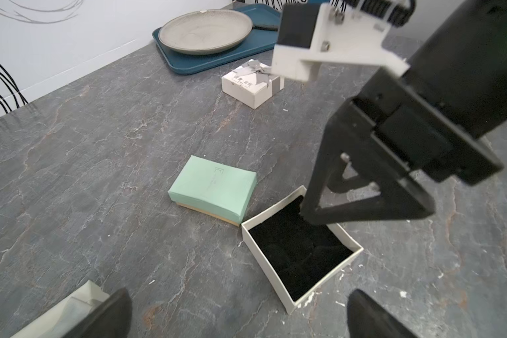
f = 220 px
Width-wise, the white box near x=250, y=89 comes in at 6 cm.
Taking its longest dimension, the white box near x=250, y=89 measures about 9 cm.
